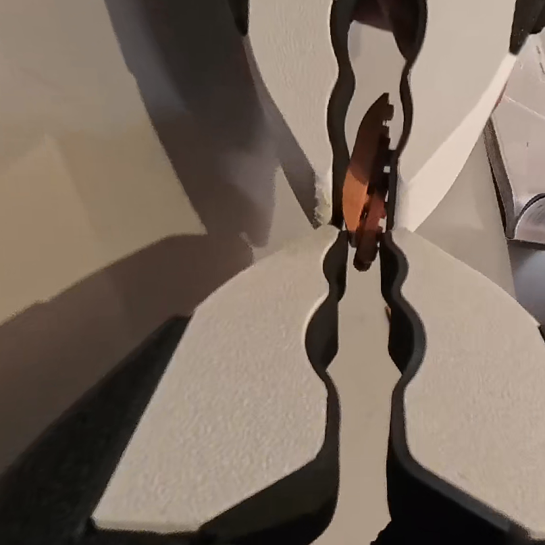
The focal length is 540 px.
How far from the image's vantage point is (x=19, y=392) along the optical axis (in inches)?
5.62

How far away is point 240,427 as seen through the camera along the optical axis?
0.254 ft

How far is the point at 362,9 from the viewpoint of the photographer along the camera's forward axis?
18.6 centimetres

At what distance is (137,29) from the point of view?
0.188 meters

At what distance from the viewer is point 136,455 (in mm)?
76

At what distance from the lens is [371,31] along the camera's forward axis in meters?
0.271

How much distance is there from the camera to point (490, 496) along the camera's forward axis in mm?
64

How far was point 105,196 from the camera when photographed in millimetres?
168
